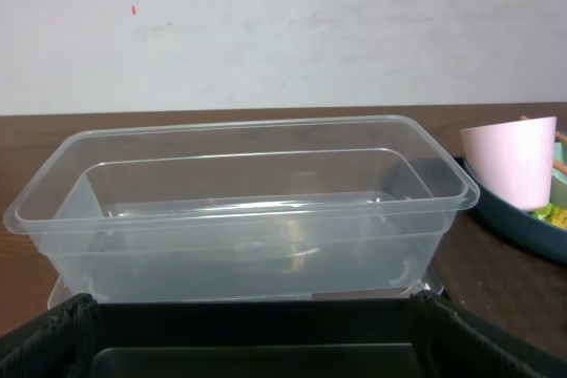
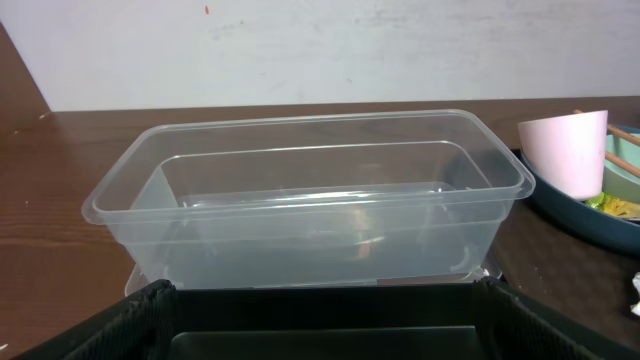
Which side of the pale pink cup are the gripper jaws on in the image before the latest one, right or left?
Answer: left
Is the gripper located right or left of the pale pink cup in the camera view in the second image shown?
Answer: left
